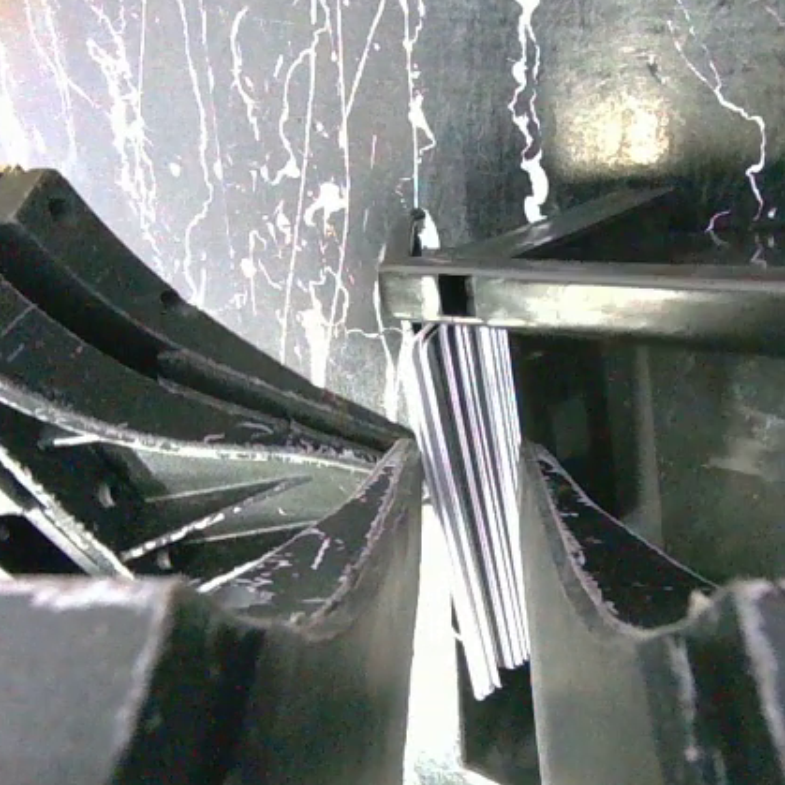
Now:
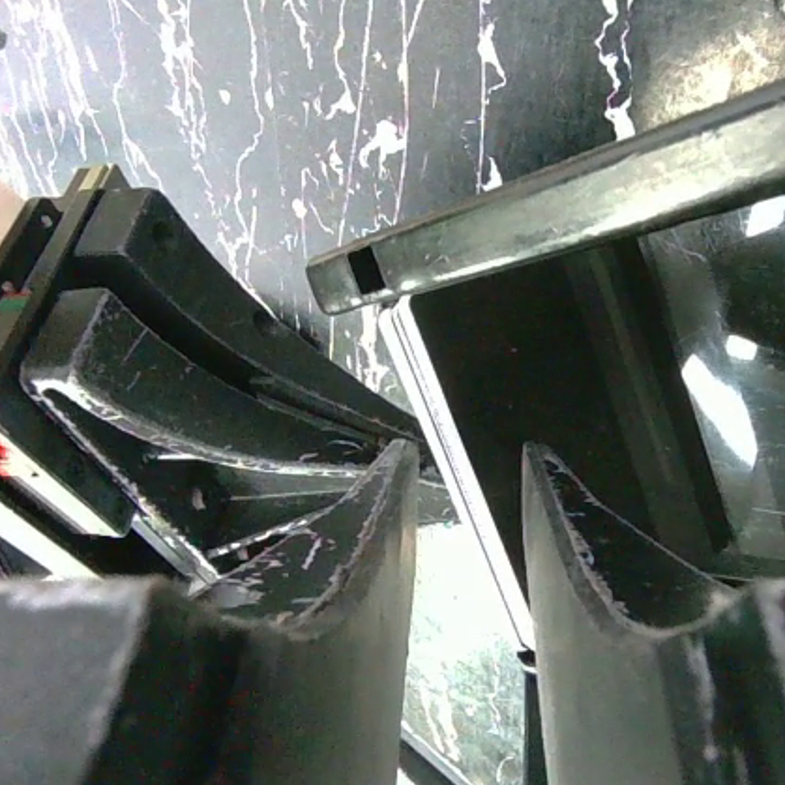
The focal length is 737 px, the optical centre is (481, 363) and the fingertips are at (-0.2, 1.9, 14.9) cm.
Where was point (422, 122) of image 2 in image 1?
[362, 182]
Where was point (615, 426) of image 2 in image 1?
[550, 435]
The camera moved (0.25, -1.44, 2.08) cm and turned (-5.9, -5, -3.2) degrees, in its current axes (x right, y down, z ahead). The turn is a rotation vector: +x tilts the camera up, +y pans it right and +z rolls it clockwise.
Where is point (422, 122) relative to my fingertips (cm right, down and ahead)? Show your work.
In image 1: (362, 182)
Lens distortion: small
With the camera's turn undone = (362, 182) rotated by (5.9, 5, 3.2) degrees = (437, 97)
Disparity in y = 97 - 122 = -25 px
Pixels from centre = 97 - 363 = -266 px
Depth = (focal length * move down - pixels from centre * move ahead) / disparity = (737 * (-1.44) - (-266) * 2.08) / (-25) = (-1061.28 - (-553.28)) / (-25) = -508 / (-25) = 20.3 cm
Right of the camera = (x - centre x) * depth / focal length = (422 - 481) * 20.3 / 737 = -1.6 cm
Down from the camera = (y - centre y) * depth / focal length = (122 - 363) * 20.3 / 737 = -6.6 cm
Offset = (right, down, depth) - fingertips = (-1.6, -6.6, 20.3) - (-0.2, 1.9, 14.9) = (-1.4, -8.5, 5.4) cm
Between the fingers? no
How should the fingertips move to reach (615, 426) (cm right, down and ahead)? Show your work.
In image 1: (550, 435)
Lens distortion: small
With the camera's turn undone = (550, 435) rotated by (5.9, 5, 3.2) degrees = (613, 365)
Disparity in y = 365 - 426 = -61 px
Pixels from centre = 365 - 363 = 2 px
Depth = (focal length * move down - pixels from centre * move ahead) / disparity = (737 * (-1.44) - 2 * 2.08) / (-61) = (-1061.28 - 4.16) / (-61) = -1065.44 / (-61) = 17.5 cm
Right of the camera = (x - centre x) * depth / focal length = (615 - 481) * 17.5 / 737 = 3.2 cm
Down from the camera = (y - centre y) * depth / focal length = (426 - 363) * 17.5 / 737 = 1.5 cm
Offset = (right, down, depth) - fingertips = (3.2, 1.5, 17.5) - (-0.2, 1.9, 14.9) = (3.4, -0.4, 2.6) cm
Between the fingers? no
